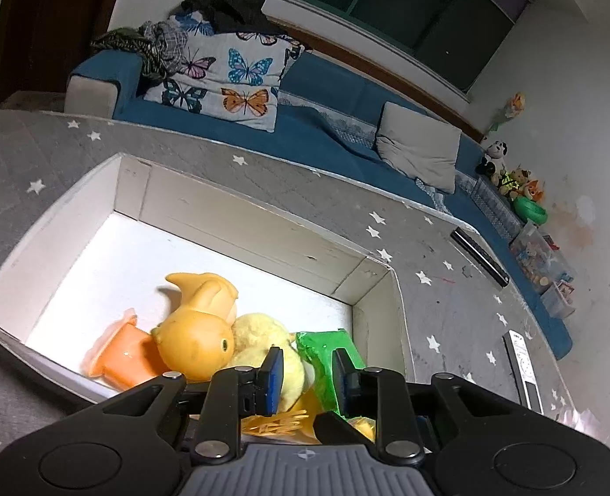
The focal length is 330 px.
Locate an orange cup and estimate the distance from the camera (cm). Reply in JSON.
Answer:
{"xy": [124, 357], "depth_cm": 17.7}

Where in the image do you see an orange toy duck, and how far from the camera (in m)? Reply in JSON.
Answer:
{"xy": [194, 332], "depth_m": 0.172}

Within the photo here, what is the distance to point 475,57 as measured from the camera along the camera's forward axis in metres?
2.347

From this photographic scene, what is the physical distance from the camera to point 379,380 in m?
0.096

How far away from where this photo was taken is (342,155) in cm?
157.9

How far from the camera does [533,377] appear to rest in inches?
15.27

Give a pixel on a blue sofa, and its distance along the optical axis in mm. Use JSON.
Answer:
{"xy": [350, 131], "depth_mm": 1824}

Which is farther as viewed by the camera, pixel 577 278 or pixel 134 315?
pixel 577 278

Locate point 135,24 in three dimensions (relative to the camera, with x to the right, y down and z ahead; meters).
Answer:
(-0.907, -1.232, 1.278)

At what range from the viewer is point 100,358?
17.2 cm

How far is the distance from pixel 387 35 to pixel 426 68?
0.417m

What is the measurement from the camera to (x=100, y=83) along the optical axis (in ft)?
2.666

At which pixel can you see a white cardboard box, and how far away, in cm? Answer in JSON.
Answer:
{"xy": [236, 227], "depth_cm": 28.8}

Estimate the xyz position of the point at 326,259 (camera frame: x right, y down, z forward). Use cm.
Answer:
(2.0, 1.0, 30.5)

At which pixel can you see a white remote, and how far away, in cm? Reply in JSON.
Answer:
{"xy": [523, 372], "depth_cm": 38.4}

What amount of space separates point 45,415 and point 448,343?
1.398 ft

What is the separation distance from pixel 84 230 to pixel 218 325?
0.154 metres

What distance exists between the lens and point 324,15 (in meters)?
1.867

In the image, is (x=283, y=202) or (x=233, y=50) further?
(x=233, y=50)

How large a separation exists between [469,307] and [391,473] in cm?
48.2

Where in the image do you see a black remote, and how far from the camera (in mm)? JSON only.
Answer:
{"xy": [479, 258], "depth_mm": 603}

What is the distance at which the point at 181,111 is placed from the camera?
1.218 metres
